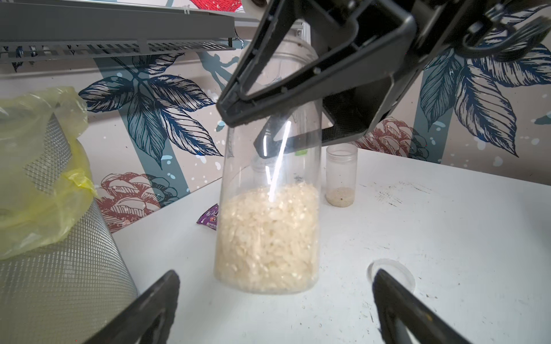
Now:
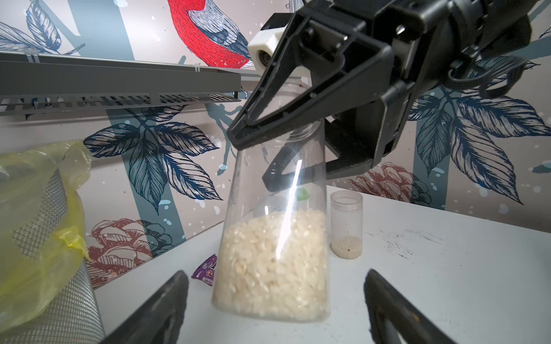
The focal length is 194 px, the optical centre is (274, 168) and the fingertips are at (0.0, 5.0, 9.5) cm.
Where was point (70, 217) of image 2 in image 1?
[75, 161]
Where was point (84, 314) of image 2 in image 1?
[103, 244]
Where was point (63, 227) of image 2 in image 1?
[70, 169]
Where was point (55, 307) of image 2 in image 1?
[76, 236]
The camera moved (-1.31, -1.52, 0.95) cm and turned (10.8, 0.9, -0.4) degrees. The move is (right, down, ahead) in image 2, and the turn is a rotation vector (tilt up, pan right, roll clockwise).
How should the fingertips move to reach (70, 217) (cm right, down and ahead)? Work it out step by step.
In image 1: (75, 161)
Lens distortion: small, but non-square pixels can throw off triangulation
Depth ≈ 18.9 cm
Right of the camera ≈ -20.0 cm
Down from the camera ≈ 4.6 cm
From the fingertips = (right, down, depth) − fingertips = (-20.0, 4.6, 18.9) − (0.0, 5.0, 9.5) = (-20.0, -0.4, 9.4) cm
Between the fingers? no
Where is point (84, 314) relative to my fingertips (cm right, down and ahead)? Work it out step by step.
In image 1: (103, 244)
Lens distortion: small, but non-square pixels can throw off triangulation
Depth ≈ 21.4 cm
Right of the camera ≈ -21.0 cm
Down from the camera ≈ 15.2 cm
From the fingertips = (right, down, depth) − fingertips = (-21.0, 15.2, 21.4) − (0.0, 5.0, 9.5) = (-21.0, 10.2, 11.9) cm
Between the fingers? no
